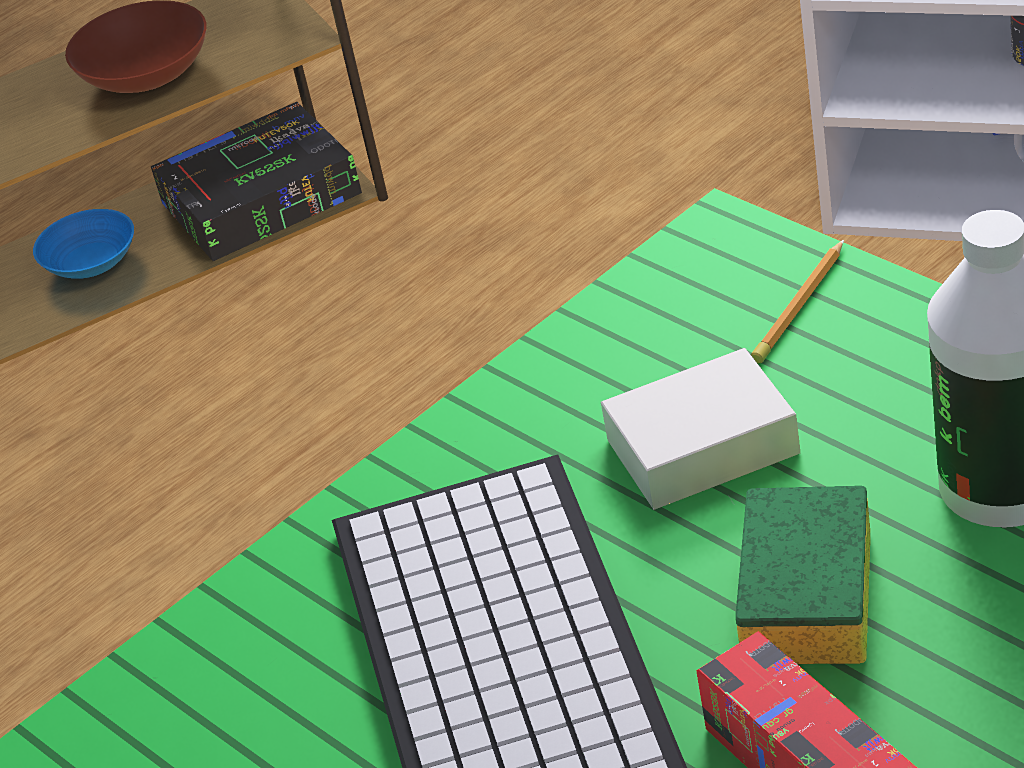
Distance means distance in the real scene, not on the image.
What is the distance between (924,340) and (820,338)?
59 millimetres

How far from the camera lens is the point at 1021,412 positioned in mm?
1214

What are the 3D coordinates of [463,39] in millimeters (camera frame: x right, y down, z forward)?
(-65, -465, 3286)

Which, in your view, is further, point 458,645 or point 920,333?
point 920,333

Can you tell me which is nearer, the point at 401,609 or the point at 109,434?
the point at 401,609

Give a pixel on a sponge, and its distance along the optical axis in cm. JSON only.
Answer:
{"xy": [806, 572], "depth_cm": 121.5}

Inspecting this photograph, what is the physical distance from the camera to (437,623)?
1.253m

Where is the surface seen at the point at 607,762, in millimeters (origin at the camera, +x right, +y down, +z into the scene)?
(46, 181, 1164)

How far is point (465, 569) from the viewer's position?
1.281 metres

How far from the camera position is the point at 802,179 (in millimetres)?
2920

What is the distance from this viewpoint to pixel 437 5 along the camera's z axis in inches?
132.47

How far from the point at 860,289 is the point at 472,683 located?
37.1 centimetres

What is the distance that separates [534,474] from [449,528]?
0.058 meters

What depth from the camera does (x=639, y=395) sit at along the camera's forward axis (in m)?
1.345

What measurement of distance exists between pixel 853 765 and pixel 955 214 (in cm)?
177.1

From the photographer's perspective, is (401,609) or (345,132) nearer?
(401,609)

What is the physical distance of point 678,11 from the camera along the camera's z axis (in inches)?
128.05

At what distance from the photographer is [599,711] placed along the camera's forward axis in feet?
3.902

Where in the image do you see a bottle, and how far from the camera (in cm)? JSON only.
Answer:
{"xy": [981, 373], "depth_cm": 120.0}
